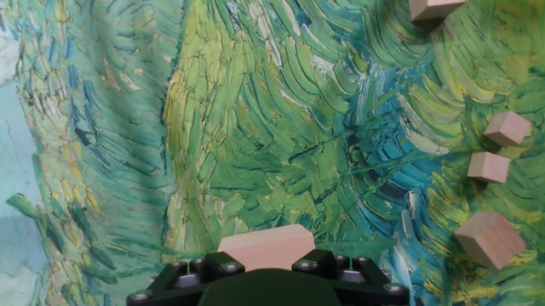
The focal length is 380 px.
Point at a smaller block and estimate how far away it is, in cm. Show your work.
Location: (507, 128)
Edges: (498, 144), (516, 114)
Span in pixels = sqrt((516 - 498)**2 + (144 - 114)**2) = 35 px
Actual span ~ 2.6 cm
Distance = focal length * actual span / span in pixels = 380 * 2.6 / 35 = 28.2 cm
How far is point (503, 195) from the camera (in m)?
0.310
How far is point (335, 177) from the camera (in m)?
0.300
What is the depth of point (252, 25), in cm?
30.3
